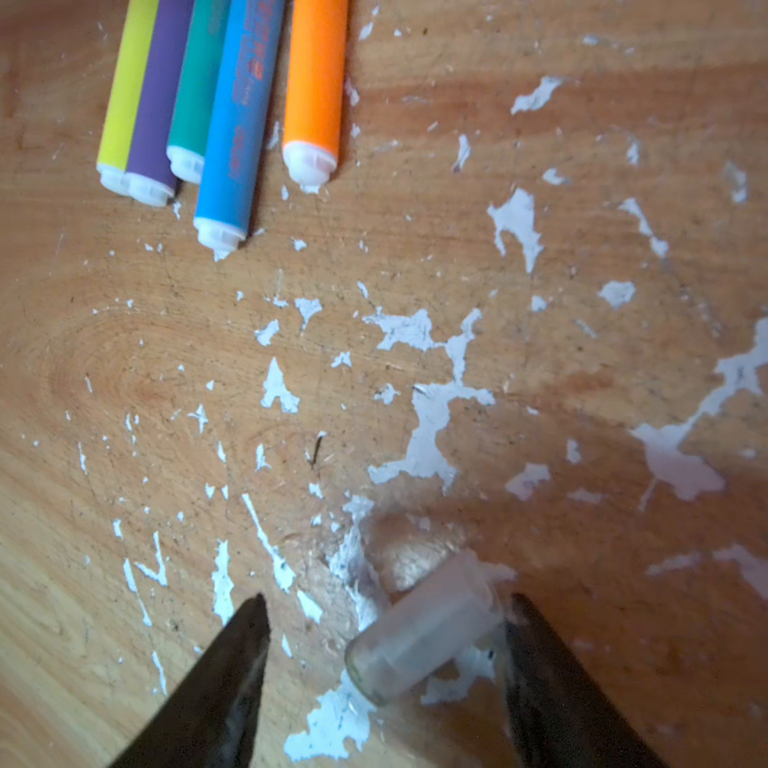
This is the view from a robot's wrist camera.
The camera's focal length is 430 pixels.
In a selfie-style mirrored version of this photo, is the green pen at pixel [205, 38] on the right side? yes
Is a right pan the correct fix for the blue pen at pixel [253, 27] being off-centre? no
